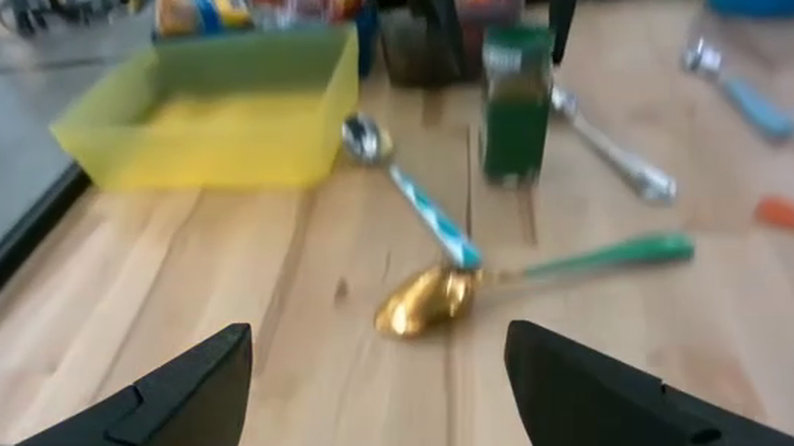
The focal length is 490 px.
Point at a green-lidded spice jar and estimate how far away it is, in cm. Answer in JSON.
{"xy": [517, 47], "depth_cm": 30.1}
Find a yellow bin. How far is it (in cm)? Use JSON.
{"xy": [217, 113], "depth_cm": 54.1}
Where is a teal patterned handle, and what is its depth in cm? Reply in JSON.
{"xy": [453, 237], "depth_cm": 32.6}
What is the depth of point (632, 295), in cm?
28.4
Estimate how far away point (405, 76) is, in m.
0.495
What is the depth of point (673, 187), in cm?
33.7
